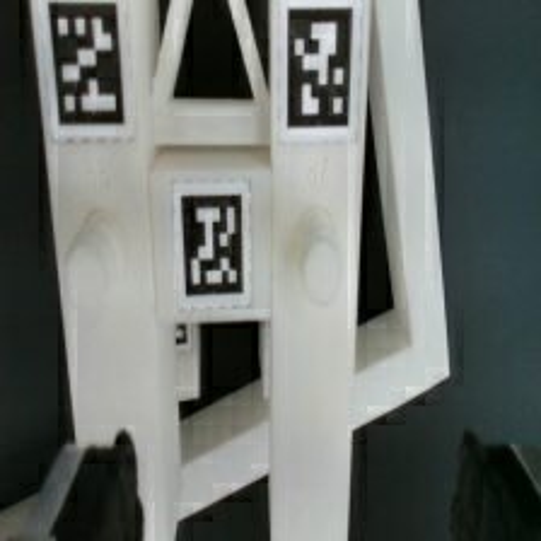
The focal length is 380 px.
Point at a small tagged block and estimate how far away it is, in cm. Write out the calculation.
Position in the image: (213, 249)
Edges: (177, 245), (249, 245)
Apparent span = 249 - 177 = 72 px
Physical span ~ 2.4 cm
Depth = focal length * physical span / apparent span = 380 * 2.4 / 72 = 12.7 cm
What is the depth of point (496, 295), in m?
0.249
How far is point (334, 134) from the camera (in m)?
0.124
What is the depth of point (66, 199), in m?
0.122
